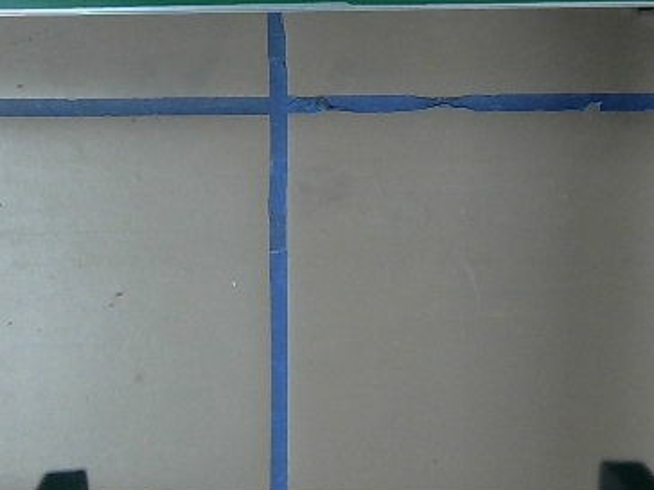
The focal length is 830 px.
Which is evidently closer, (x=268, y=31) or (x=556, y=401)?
(x=268, y=31)

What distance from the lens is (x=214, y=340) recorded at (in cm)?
50.1

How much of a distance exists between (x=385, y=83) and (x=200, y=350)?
0.193 m

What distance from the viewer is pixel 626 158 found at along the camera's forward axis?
19.25 inches

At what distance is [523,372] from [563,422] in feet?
0.132

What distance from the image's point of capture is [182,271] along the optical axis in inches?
19.37

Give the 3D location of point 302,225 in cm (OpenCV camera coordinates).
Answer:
(-1.4, -1.2, 48.9)

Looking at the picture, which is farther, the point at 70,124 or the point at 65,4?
the point at 70,124

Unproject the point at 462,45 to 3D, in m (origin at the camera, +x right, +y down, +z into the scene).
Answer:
(0.077, -0.114, 0.472)

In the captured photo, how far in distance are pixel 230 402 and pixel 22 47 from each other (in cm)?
24.4

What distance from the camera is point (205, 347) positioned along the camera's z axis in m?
0.502

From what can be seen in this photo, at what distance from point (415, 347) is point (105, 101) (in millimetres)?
234

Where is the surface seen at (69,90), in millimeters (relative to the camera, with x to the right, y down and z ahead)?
(-149, -89, 467)

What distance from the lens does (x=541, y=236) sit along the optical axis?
496 mm

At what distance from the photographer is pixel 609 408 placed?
520 millimetres

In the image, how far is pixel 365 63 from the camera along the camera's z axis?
471 millimetres

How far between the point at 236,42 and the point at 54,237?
0.157 metres

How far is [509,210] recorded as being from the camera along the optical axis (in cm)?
49.2

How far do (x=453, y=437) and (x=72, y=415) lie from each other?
0.232m

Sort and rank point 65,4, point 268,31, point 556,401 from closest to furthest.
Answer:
point 65,4, point 268,31, point 556,401

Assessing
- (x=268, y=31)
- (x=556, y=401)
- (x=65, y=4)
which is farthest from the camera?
(x=556, y=401)

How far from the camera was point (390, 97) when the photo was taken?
47.6 cm

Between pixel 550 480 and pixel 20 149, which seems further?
pixel 550 480
